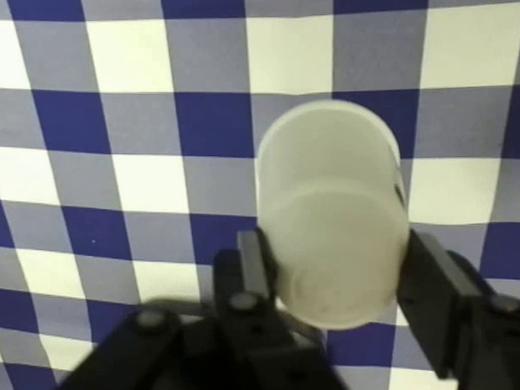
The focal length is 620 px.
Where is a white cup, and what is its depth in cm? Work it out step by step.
Pixel: (332, 210)
Edges: (258, 225), (406, 204)
Size in pixels = √((406 − 258)² + (225 − 204)²) = 149 px
Physical size ≈ 3.8 cm
Distance from the camera = focal length × physical size ÷ size in pixels = 620 × 3.8 ÷ 149 = 15.8 cm
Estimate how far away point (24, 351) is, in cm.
50.2
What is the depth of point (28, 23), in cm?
34.6
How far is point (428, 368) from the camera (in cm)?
42.1
